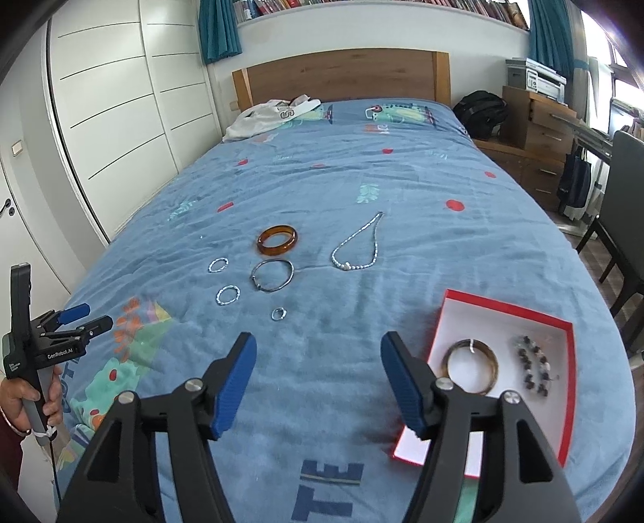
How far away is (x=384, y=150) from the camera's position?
2.480 ft

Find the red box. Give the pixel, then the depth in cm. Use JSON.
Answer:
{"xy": [502, 305], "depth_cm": 24.3}

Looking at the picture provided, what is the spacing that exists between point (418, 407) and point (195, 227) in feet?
1.957

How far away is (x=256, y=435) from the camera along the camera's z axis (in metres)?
0.218

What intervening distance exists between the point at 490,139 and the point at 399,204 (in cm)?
137.4

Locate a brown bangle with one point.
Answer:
(471, 368)

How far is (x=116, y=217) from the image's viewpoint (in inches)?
36.79

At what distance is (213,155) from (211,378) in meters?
1.304

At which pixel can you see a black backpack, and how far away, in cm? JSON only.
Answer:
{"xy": [483, 108], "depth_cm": 103.8}

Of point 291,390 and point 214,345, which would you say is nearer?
point 291,390

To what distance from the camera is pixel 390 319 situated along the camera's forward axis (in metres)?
0.294

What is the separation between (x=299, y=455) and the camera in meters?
0.200

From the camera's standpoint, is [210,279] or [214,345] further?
[210,279]

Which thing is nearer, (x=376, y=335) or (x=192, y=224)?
(x=376, y=335)

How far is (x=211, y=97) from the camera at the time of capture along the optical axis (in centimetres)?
153.0

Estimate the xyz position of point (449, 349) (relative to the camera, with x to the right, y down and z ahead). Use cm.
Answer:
(15.3, 9.3, 25.0)

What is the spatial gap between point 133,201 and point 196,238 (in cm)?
96.8

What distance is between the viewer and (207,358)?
11.67 inches

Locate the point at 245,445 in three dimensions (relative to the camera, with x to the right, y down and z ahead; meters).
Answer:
(-0.079, 0.189, 0.210)

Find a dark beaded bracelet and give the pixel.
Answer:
(534,365)

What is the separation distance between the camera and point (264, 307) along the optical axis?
345 millimetres
